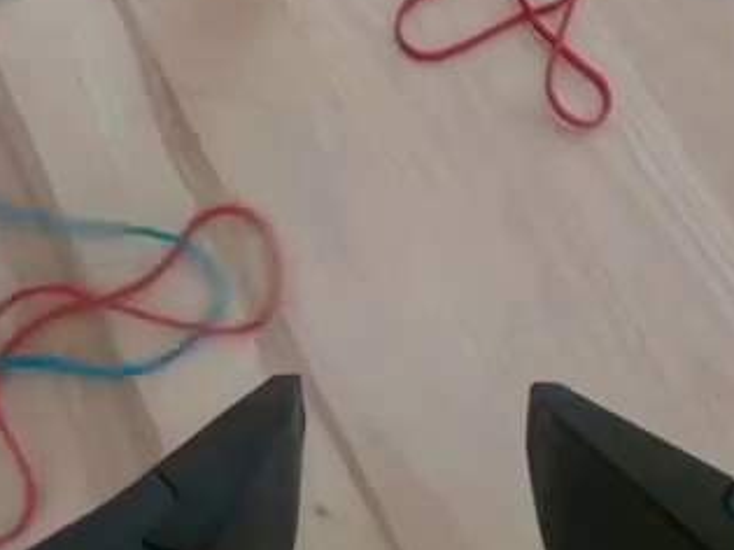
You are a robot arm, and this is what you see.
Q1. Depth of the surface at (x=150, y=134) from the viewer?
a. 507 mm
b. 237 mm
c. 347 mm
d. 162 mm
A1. b.

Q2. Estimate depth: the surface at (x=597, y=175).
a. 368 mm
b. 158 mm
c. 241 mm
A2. c.

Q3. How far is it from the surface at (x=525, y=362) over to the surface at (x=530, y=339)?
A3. 7 mm

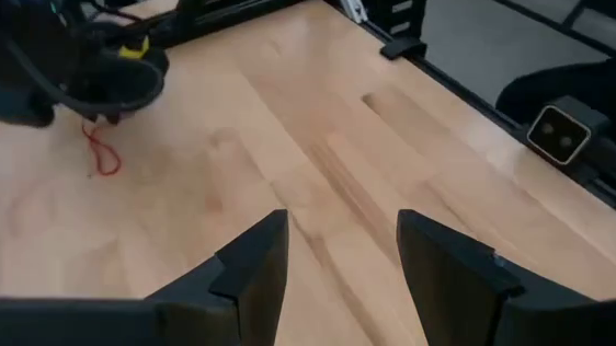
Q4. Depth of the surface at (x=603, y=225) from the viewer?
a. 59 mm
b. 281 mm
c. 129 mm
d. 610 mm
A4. b.

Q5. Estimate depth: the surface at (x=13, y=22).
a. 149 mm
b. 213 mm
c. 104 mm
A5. b.

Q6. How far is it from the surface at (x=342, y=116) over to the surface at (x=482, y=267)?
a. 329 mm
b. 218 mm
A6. a.

